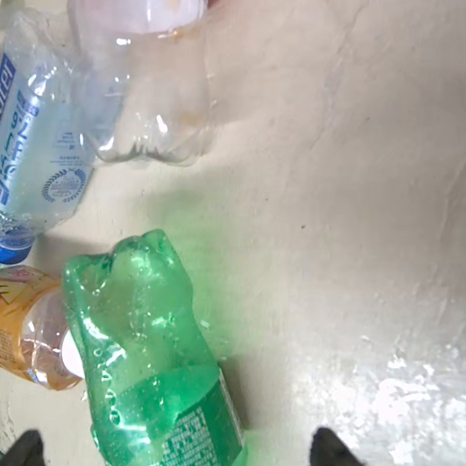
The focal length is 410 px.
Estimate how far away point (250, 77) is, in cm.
18.3
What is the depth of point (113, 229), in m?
0.258
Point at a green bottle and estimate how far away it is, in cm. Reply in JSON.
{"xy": [167, 434], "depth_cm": 16.1}
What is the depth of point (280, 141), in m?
0.174
